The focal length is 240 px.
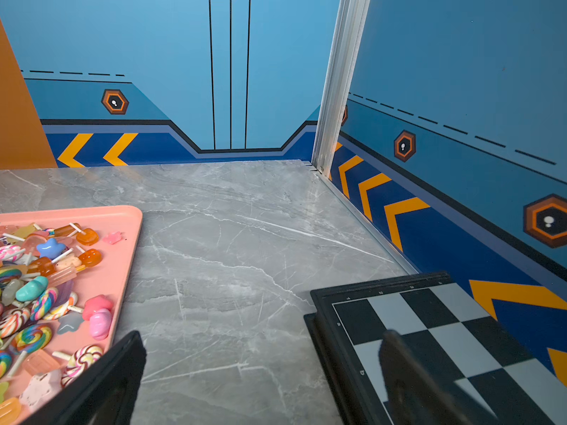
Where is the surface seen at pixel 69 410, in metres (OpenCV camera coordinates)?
(-0.055, 0.048, 0.057)

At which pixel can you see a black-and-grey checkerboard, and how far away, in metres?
(444, 331), 0.218 metres

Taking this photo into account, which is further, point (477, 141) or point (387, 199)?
point (387, 199)

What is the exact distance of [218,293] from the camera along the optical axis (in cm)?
25.9

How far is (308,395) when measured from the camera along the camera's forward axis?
19.6 cm

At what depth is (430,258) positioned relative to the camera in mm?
382

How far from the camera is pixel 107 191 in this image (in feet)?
1.257

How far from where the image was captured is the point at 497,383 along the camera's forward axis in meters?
0.190

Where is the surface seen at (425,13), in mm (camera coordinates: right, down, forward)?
(198, -262, 350)

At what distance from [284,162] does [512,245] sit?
40.5 cm

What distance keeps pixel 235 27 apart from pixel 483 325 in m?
0.536

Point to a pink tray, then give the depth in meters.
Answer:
(128, 257), 0.275 meters

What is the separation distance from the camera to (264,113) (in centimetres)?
53.8

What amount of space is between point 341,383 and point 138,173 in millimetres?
462

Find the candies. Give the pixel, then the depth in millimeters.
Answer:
(13,291), 194 millimeters

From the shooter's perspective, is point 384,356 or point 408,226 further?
point 408,226

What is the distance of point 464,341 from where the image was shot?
0.212m

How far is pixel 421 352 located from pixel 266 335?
12.8cm

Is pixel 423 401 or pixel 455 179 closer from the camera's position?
pixel 423 401

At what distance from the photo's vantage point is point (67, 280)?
0.735 ft
